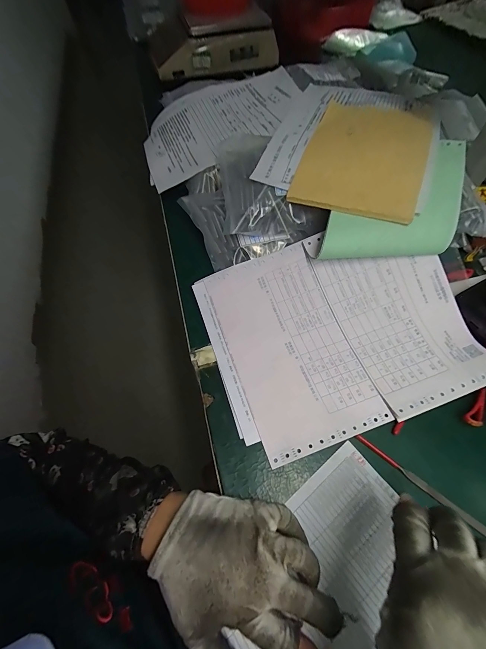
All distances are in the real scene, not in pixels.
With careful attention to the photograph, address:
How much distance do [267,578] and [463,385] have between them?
0.870ft

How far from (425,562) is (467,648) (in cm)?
3.3

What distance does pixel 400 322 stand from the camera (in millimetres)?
347

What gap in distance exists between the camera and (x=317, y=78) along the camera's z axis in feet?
1.73

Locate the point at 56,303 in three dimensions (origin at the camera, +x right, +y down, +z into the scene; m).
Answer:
(-0.985, -0.113, 1.496)

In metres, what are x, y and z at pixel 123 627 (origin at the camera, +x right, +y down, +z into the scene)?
(-0.091, 0.230, 0.215)

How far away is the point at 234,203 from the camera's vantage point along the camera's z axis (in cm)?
37.9

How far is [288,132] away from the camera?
0.40 m

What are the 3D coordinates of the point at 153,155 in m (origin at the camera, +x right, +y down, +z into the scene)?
(-0.171, -0.321, 0.538)

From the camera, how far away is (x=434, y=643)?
13.2 cm

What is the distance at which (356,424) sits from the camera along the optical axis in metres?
0.29

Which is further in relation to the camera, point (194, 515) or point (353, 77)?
point (353, 77)

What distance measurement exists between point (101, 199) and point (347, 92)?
3.445 feet

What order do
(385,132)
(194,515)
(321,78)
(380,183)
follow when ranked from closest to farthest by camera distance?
1. (194,515)
2. (380,183)
3. (385,132)
4. (321,78)

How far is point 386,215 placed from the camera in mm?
323

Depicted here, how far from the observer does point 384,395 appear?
12.02 inches

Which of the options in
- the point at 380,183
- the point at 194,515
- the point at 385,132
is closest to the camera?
the point at 194,515

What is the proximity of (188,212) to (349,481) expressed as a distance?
0.42 metres

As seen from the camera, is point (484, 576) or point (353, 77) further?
point (353, 77)

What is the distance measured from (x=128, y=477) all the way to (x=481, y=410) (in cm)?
35.5

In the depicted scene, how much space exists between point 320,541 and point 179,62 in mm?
1039

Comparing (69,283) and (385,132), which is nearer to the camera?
(385,132)

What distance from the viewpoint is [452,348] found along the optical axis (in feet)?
1.08
